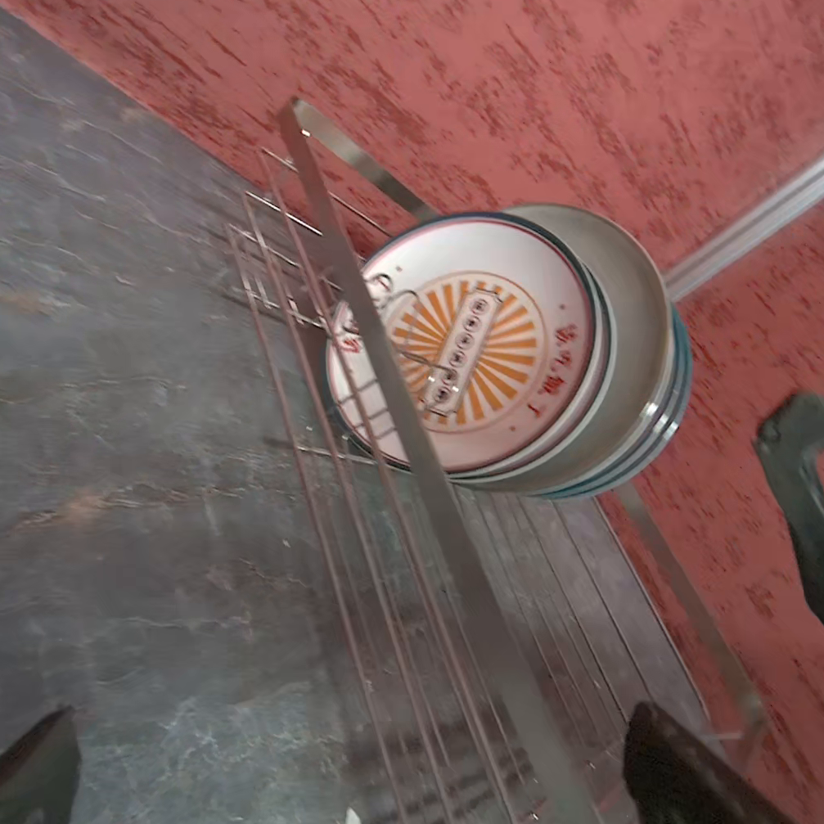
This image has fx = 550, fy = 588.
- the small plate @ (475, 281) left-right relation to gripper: right
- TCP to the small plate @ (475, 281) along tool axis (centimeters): 31.9
